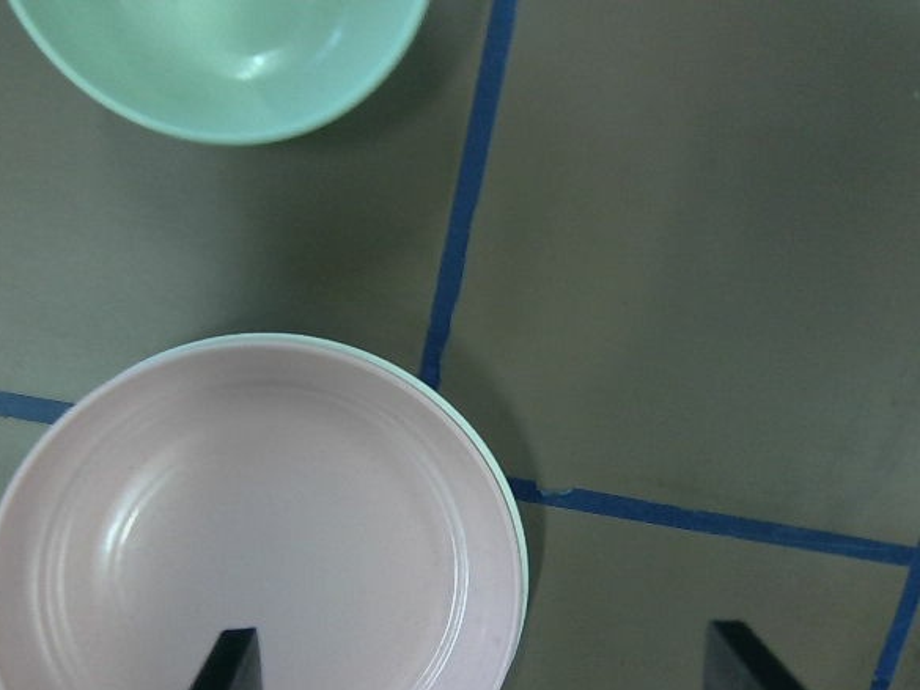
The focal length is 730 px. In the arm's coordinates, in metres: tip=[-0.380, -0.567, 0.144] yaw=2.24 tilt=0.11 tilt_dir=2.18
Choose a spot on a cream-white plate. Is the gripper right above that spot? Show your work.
Cream-white plate: at (282, 486)
Spot straight below the gripper: (416, 479)
Offset right in the image ≈ -0.055 m
Offset up in the image ≈ -0.001 m
Image right, in the arm's axes = (cos(yaw), sin(yaw)) = (cos(2.24), sin(2.24)) = (-0.620, 0.784)
Image up, in the arm's axes = (-sin(yaw), cos(yaw)) = (-0.784, -0.620)
Move = offset right × image right + offset up × image up = -0.055 × (-0.620, 0.784) + (-0.001) × (-0.784, -0.620) = (0.035, -0.042) m
New position = tip + move = (-0.380, -0.567) + (0.035, -0.042) = (-0.345, -0.609) m
Distance to move = √(0.035² + (-0.042)²) = 0.055 m
Lined up (within 0.02 m)? 0.055 ≥ 0.02, so no
